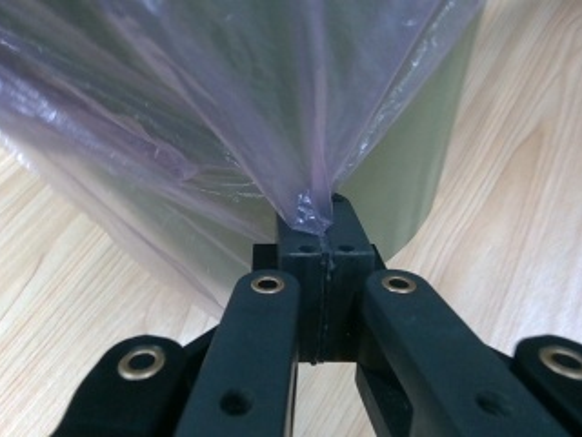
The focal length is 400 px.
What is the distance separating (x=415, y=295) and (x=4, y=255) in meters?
0.276

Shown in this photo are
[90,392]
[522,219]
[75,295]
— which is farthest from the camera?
[75,295]

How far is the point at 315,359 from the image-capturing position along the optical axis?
91 mm

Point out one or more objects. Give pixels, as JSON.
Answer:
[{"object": "film", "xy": [257, 117]}]

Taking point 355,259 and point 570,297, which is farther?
point 570,297

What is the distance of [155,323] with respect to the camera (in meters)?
0.197

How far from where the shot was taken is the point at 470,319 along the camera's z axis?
0.167 m

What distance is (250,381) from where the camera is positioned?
54 mm

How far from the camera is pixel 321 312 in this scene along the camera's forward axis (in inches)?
3.48

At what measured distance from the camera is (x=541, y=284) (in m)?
0.169

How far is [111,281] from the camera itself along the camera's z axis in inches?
8.64

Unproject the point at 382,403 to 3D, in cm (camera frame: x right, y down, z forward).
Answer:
(1.7, 3.5, 7.4)

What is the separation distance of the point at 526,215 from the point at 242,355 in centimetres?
17.9

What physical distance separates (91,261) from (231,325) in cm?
20.0

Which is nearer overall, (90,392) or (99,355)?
(90,392)

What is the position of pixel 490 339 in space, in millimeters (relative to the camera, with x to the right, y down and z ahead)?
(80, 49, 161)

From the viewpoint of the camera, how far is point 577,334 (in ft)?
0.508

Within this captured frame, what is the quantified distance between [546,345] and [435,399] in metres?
0.024
